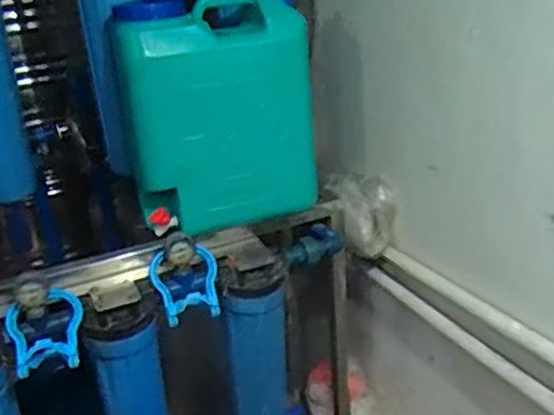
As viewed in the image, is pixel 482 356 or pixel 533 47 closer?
pixel 533 47

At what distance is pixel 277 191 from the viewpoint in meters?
1.184

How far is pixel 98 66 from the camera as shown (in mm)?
1142

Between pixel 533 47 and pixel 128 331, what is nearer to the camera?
pixel 533 47

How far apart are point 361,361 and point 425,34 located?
0.784 m

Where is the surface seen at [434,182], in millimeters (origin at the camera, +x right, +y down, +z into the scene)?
(277, -43, 1143)

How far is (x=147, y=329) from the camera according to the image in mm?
1072

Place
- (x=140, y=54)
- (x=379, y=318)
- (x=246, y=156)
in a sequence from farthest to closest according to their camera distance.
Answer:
(x=379, y=318)
(x=246, y=156)
(x=140, y=54)

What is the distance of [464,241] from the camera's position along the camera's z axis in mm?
1095

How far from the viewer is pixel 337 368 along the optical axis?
1.392 meters

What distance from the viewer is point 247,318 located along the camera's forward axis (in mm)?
1154

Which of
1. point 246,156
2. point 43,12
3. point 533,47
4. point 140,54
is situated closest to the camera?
point 533,47

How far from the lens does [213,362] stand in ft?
5.089

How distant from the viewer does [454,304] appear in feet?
3.763

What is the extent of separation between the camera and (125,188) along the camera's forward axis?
1.539 m

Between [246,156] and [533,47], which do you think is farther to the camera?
[246,156]

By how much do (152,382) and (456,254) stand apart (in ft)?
1.884

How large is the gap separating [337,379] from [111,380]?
0.552 m

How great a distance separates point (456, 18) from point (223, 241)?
55.1 centimetres

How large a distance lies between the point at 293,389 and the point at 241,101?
0.912m

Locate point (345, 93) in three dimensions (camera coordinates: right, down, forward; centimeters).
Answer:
(14.5, -24.0, 135.7)

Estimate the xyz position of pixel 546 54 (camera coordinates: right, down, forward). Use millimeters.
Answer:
(352, -200, 846)

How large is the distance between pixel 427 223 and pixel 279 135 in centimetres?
31.7
